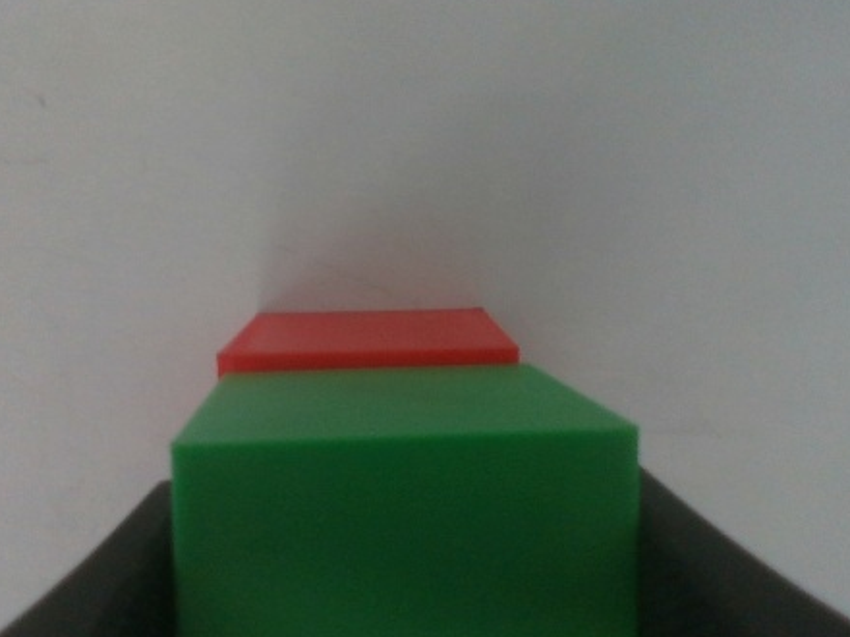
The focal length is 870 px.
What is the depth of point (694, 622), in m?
0.09
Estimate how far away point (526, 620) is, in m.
0.09
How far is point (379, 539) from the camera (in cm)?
8.9
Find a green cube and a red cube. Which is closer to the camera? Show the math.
Green cube: at (408, 533), depth: about 8.9 cm
Red cube: at (364, 336), depth: about 16.2 cm
Depths: 8.9 < 16.2
Closer to the camera: green cube
